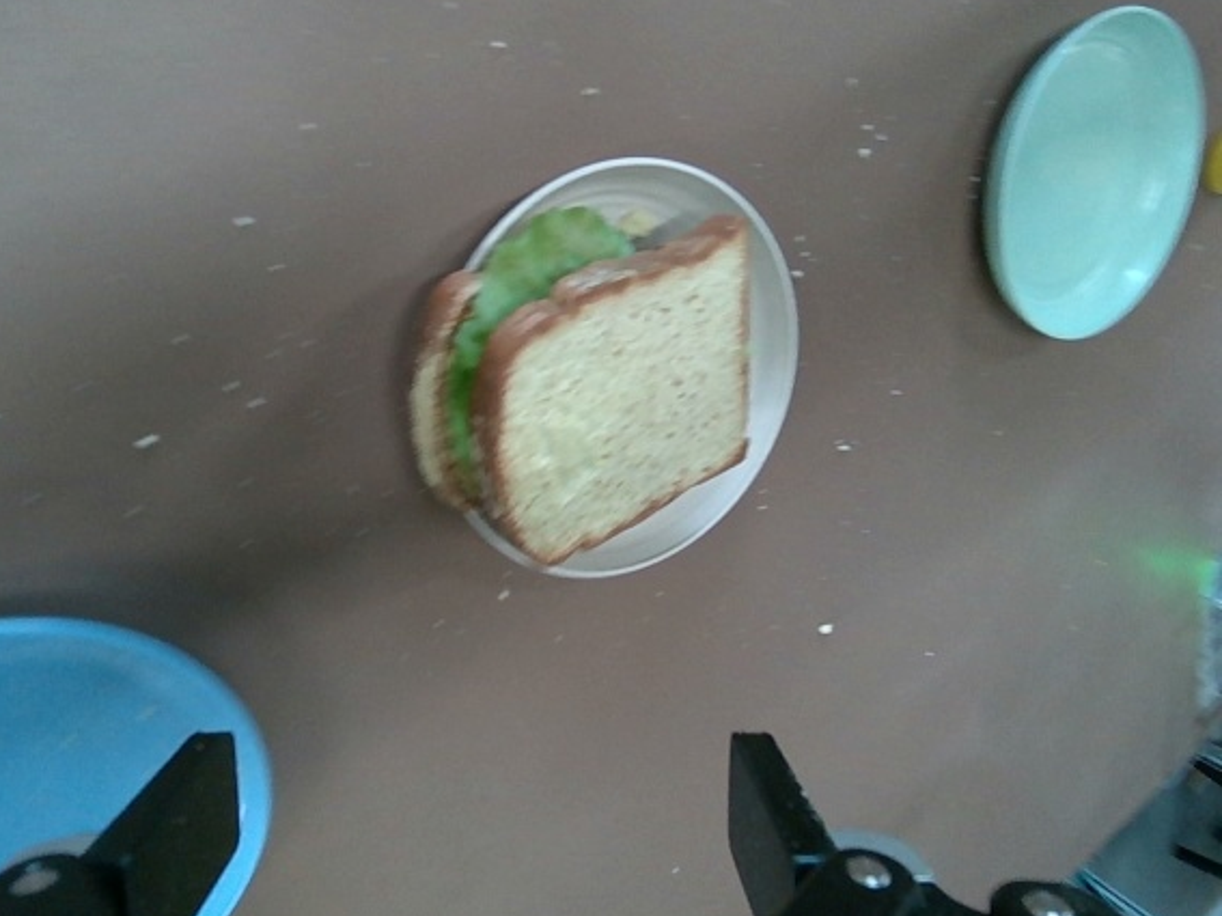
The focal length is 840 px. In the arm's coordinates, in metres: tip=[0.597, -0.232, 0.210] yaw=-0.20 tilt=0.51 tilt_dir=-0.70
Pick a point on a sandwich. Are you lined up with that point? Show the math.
Sandwich: at (617, 391)
Going straight down, the gripper lands at: (282, 435)
Error right in the picture ≈ 0.113 m
Error up in the picture ≈ 0.024 m
Picture right, in the arm's axes = (cos(yaw), sin(yaw)) = (cos(-0.20), sin(-0.20)) = (0.980, -0.199)
Picture up, in the arm's axes = (-sin(yaw), cos(yaw)) = (0.199, 0.980)
Move = error right × picture right + error up × picture up = 0.113 × (0.980, -0.199) + 0.024 × (0.199, 0.980) = (0.116, 0.001) m
Goal = tip + move = (0.597, -0.232) + (0.116, 0.001) = (0.713, -0.231) m
Length of the move = √(0.116² + 0.001²) = 0.116 m
Lined up (within 0.02 m)? 0.116 ≥ 0.02, so no
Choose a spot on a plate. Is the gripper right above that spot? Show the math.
Plate: at (768, 317)
Going straight down, the gripper lands at: (282, 435)
Error right in the picture ≈ 0.246 m
Error up in the picture ≈ 0.028 m
Picture right, in the arm's axes = (cos(yaw), sin(yaw)) = (cos(-0.20), sin(-0.20)) = (0.980, -0.199)
Picture up, in the arm's axes = (-sin(yaw), cos(yaw)) = (0.199, 0.980)
Move = error right × picture right + error up × picture up = 0.246 × (0.980, -0.199) + 0.028 × (0.199, 0.980) = (0.247, -0.022) m
Goal = tip + move = (0.597, -0.232) + (0.247, -0.022) = (0.844, -0.254) m
Length of the move = √(0.247² + (-0.022)²) = 0.248 m
Lined up (within 0.02 m)? 0.248 ≥ 0.02, so no
